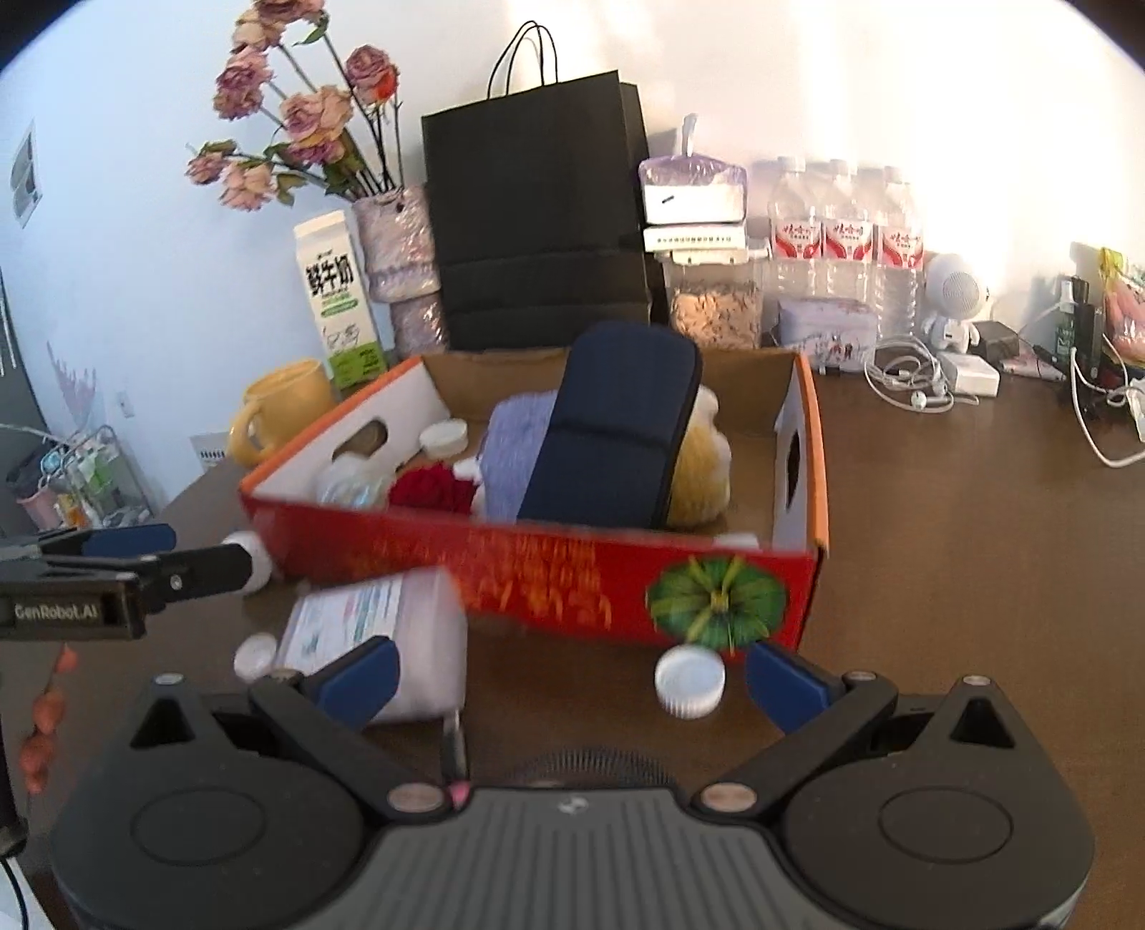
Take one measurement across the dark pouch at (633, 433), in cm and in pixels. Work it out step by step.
True size ≈ 6.9 cm
Edges: (552, 413), (680, 445)
Size in the image = sqrt((680 - 552)^2 + (445 - 413)^2) = 132 px
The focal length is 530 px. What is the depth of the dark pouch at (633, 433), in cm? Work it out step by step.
Distance from the camera = focal length * true size / size in the image = 530 * 6.9 / 132 = 27.7 cm
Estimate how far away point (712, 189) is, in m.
0.430
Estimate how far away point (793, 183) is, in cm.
48.2
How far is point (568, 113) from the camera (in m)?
0.437
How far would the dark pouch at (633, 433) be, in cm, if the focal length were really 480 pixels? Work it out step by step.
Distance from the camera = focal length * true size / size in the image = 480 * 6.9 / 132 = 25.1 cm
